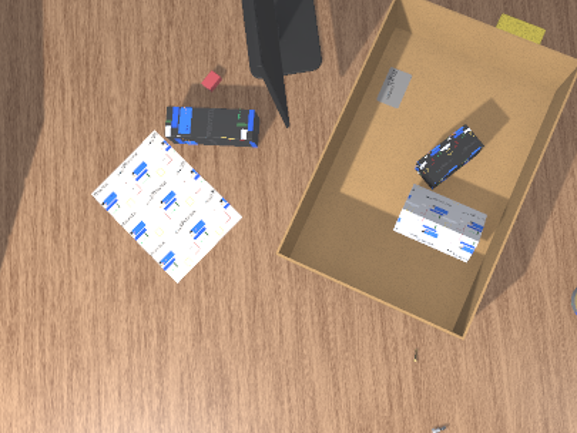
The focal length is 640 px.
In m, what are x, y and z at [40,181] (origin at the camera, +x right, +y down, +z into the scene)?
(-0.583, -0.082, 1.533)

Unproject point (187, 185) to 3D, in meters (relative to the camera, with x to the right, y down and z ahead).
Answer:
(-0.233, -0.071, 1.486)

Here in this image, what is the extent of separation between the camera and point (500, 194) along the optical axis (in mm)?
1390

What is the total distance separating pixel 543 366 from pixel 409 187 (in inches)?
18.88

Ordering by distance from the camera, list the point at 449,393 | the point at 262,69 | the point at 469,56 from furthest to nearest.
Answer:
the point at 469,56 > the point at 449,393 > the point at 262,69

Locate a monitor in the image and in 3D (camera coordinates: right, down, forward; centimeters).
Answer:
(287, 2), at (-0.3, -50.5, 150.5)

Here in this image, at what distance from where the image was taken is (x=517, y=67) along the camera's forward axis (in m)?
1.384

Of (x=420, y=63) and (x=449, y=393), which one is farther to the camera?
(x=420, y=63)

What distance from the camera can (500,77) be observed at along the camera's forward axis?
142.4 cm

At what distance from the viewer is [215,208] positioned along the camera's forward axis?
147.0 centimetres

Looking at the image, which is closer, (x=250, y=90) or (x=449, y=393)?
(x=449, y=393)

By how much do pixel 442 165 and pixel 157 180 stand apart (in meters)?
0.650

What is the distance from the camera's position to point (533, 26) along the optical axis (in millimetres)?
1402

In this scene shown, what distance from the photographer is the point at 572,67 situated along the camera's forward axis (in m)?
1.274

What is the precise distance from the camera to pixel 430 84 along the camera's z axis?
4.732ft

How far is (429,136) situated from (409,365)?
1.676ft

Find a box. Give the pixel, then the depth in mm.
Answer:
[212, 126], 1420 mm

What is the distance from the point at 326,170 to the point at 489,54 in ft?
1.441

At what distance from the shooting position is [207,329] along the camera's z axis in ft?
4.710
